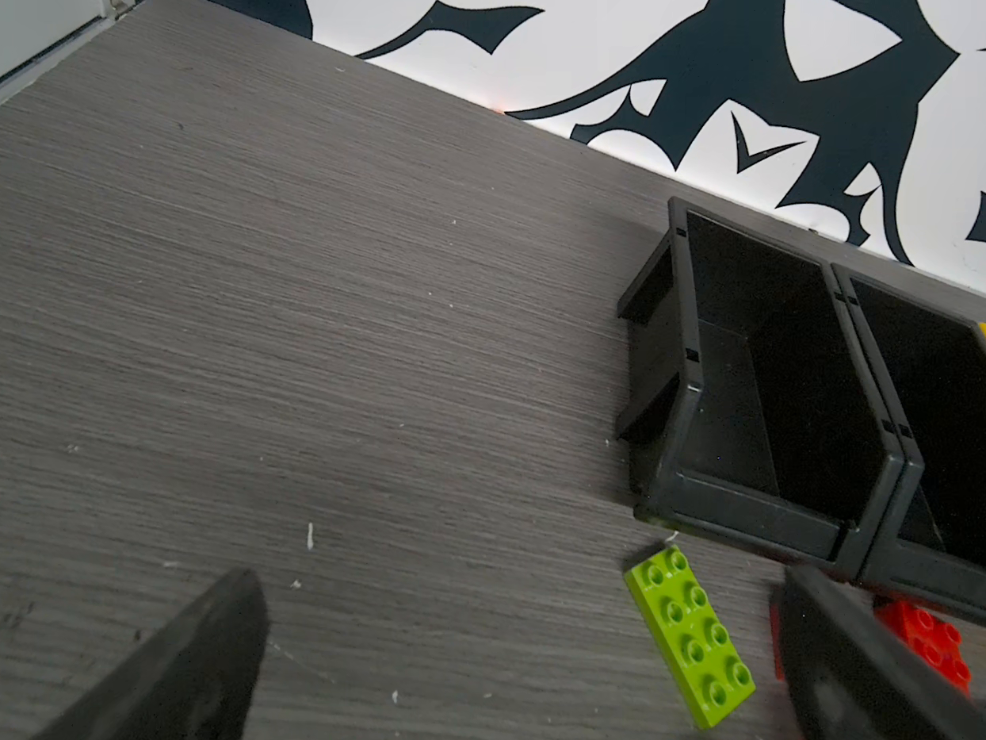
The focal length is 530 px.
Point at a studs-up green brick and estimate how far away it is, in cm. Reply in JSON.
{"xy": [709, 670], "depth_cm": 23.9}
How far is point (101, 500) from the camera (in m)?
0.212
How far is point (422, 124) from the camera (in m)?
0.450
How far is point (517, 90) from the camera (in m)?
0.527
